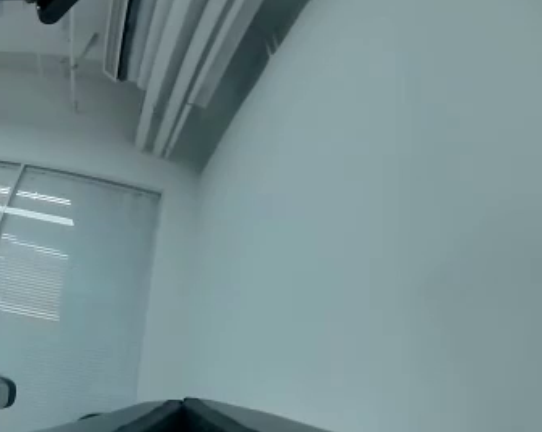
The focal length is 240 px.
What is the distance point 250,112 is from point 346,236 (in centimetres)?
105.6

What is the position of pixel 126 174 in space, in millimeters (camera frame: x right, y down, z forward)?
(-1070, -368, 1684)

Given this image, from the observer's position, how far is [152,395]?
3.469 feet

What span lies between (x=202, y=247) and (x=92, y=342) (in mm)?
924

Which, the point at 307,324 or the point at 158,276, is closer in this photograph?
the point at 307,324

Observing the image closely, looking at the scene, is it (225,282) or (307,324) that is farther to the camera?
(225,282)

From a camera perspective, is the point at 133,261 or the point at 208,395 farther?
the point at 133,261

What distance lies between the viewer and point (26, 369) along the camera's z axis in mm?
702

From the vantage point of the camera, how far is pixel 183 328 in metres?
1.38

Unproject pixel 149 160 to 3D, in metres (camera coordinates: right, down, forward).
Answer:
(-0.960, -0.501, 1.868)

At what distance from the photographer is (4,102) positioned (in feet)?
4.39

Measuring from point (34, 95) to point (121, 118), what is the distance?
0.89m

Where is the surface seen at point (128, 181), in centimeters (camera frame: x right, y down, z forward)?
(-104.2, -31.0, 165.7)

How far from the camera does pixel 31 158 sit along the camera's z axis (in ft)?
4.23

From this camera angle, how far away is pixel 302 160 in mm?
871

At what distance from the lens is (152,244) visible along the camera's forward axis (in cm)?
155.2

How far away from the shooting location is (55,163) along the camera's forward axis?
1.39m

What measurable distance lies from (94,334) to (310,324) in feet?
4.17

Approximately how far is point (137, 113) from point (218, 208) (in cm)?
142.4

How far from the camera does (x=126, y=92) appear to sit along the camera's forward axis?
2123 millimetres

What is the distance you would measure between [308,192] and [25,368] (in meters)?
1.68
